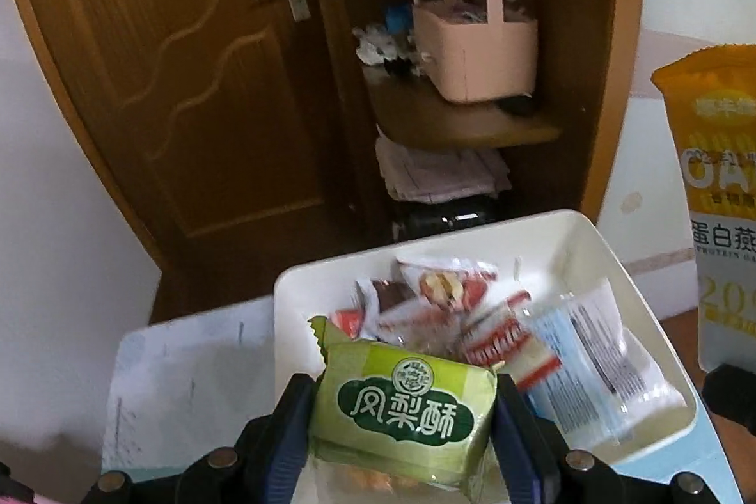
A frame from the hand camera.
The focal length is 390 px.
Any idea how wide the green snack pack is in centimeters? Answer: It measures about 5.1 centimeters.
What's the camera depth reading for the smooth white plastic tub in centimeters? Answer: Estimated at 29.9 centimeters.
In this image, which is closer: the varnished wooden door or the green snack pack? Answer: The green snack pack is nearer the lens.
